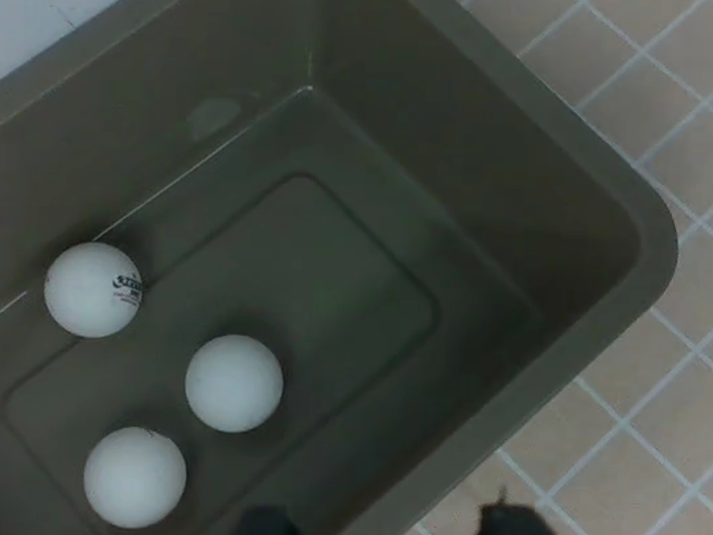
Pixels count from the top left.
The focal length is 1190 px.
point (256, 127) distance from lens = 0.56 metres
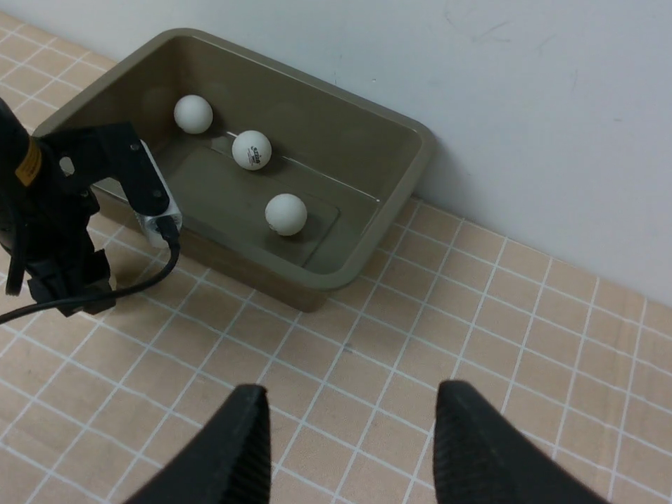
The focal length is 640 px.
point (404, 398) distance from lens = 0.53 metres
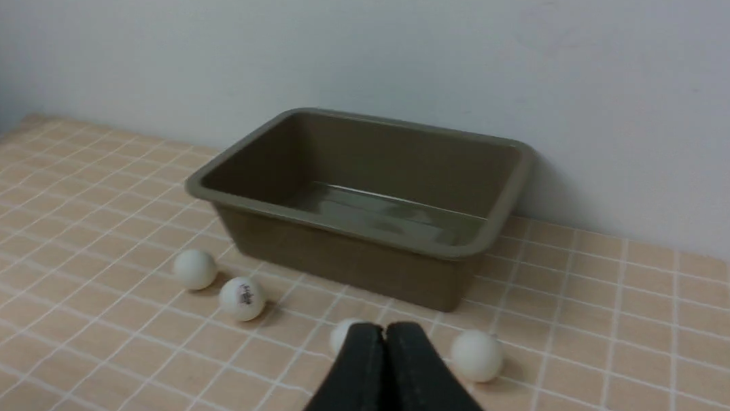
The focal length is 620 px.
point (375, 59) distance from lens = 0.69 metres
